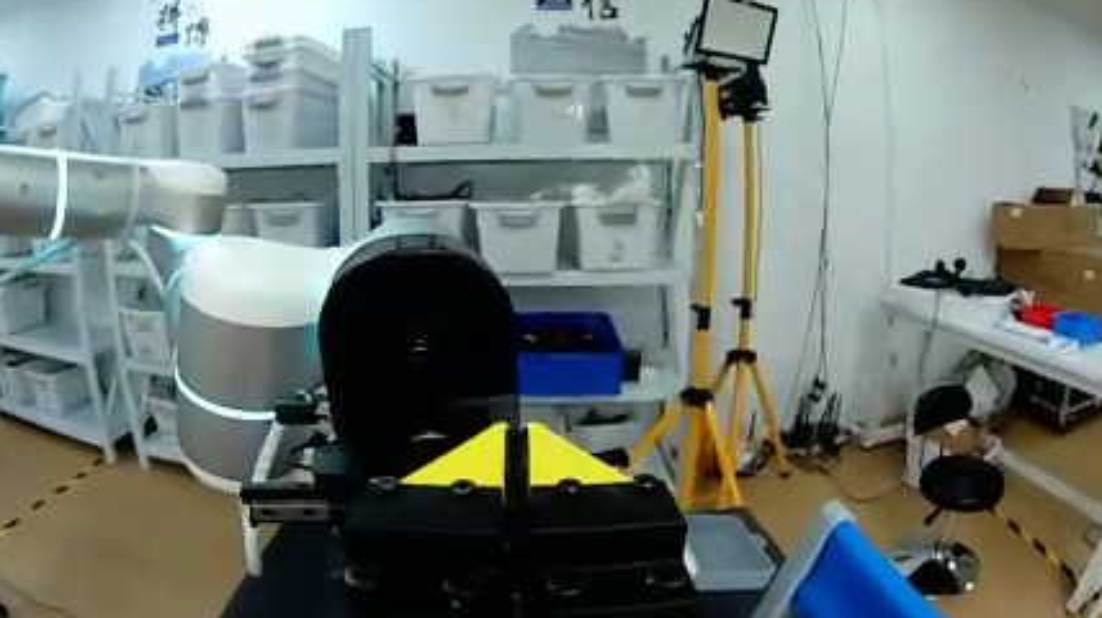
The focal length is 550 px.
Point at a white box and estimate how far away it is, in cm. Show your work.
Position in the image: (518, 235)
Opposite edges: (480, 238), (557, 238)
Span in the image = 557 - 480 = 77 px
Actual span ~ 24.4 cm
Distance from the camera = focal length * actual span / span in the image = 550 * 24.4 / 77 = 174.3 cm
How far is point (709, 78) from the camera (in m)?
1.619
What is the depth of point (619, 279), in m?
1.770
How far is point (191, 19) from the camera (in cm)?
226.5
